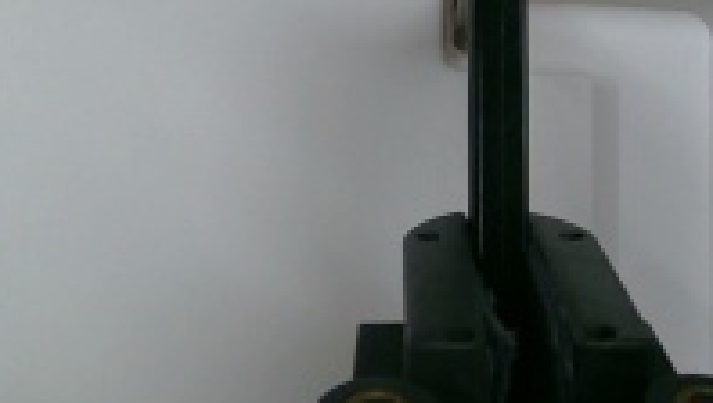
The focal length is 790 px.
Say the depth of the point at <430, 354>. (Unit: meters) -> 0.07
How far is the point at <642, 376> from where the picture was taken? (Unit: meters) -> 0.07
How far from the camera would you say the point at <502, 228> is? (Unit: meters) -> 0.09
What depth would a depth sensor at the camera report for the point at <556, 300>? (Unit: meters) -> 0.08
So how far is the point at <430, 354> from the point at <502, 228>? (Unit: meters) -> 0.02
